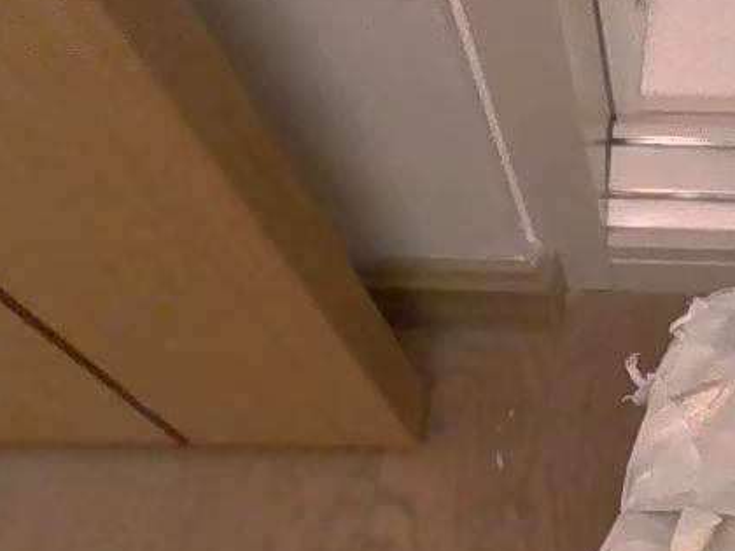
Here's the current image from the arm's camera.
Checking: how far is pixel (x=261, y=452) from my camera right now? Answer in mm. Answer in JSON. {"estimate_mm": 808}
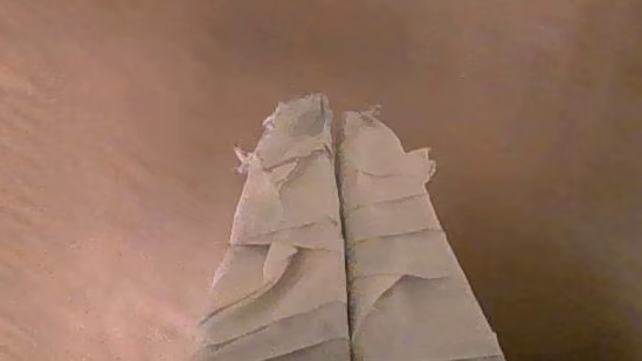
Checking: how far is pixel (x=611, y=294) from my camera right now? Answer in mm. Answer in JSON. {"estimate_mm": 717}
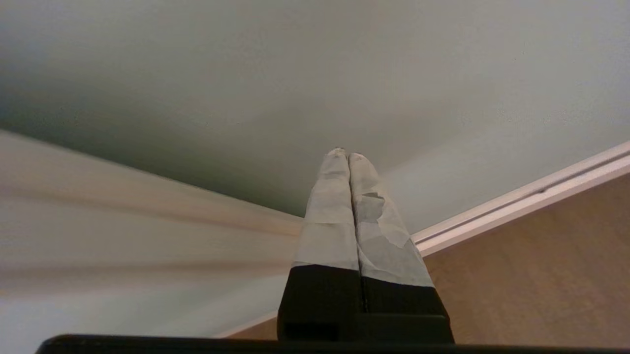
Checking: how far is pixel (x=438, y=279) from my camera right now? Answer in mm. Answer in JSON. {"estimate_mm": 783}
